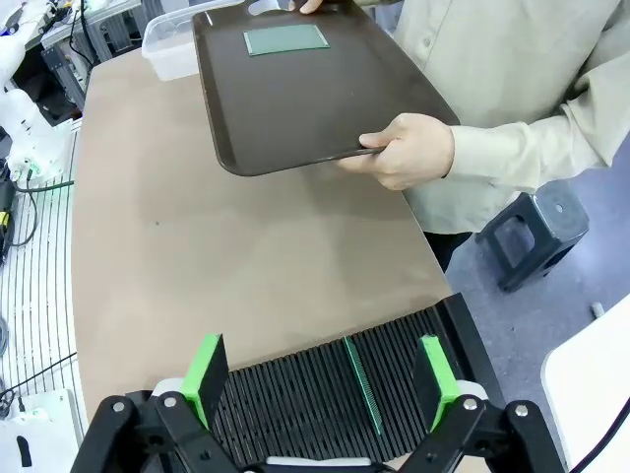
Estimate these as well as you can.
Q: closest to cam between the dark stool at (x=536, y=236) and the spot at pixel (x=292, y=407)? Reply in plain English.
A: Of the dark stool at (x=536, y=236) and the spot at pixel (x=292, y=407), the shallower in depth is the spot at pixel (x=292, y=407).
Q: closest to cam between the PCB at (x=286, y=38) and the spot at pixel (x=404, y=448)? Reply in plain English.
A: Of the PCB at (x=286, y=38) and the spot at pixel (x=404, y=448), the shallower in depth is the spot at pixel (x=404, y=448).
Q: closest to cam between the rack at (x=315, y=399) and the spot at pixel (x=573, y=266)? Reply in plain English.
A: Of the rack at (x=315, y=399) and the spot at pixel (x=573, y=266), the shallower in depth is the rack at (x=315, y=399).
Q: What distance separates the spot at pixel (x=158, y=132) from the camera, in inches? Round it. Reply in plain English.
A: The distance between the lens and the spot at pixel (x=158, y=132) is 26 inches.
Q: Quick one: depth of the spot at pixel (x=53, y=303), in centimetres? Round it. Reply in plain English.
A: Along the camera's viewing axis, the spot at pixel (x=53, y=303) is 63 centimetres out.
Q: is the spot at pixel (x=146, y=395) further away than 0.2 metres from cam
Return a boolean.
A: True
